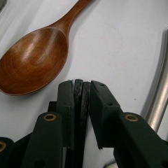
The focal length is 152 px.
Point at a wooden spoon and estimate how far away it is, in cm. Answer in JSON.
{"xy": [31, 61], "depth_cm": 10.6}
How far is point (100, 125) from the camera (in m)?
0.074
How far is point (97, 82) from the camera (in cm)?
9.4
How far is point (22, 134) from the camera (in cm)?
10.4
